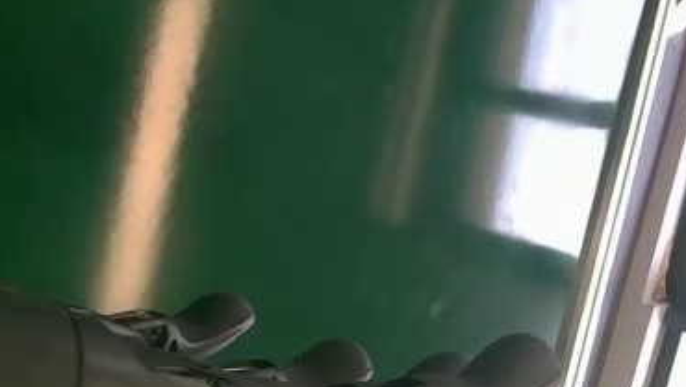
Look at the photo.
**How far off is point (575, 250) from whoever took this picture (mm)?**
Estimated at 644 mm.

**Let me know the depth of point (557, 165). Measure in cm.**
Estimated at 59.6 cm.

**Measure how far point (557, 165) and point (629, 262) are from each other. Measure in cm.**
My estimate is 170.4 cm.

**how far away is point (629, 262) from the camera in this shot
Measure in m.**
2.172 m.

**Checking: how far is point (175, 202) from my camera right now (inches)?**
Roughly 14.1 in from the viewpoint.

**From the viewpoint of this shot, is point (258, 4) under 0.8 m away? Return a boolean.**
true

